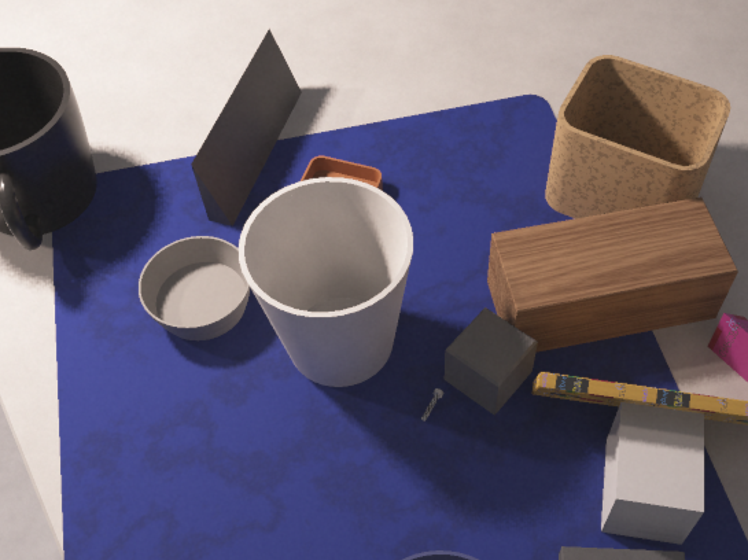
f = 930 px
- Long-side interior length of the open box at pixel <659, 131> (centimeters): 9
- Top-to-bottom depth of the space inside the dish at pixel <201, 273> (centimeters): 2
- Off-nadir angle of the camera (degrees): 35
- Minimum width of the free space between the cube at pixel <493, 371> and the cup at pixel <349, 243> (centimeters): 3
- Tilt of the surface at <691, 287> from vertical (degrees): 0
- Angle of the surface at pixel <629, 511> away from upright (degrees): 0
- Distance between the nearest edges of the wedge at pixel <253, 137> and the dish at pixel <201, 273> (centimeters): 3
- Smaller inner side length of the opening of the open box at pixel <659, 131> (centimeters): 7
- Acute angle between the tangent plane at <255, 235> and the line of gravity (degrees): 9
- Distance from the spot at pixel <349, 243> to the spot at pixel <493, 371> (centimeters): 11
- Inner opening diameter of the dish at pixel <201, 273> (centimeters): 6
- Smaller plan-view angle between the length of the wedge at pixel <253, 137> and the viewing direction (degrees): 22
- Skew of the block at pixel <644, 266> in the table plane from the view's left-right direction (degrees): 10
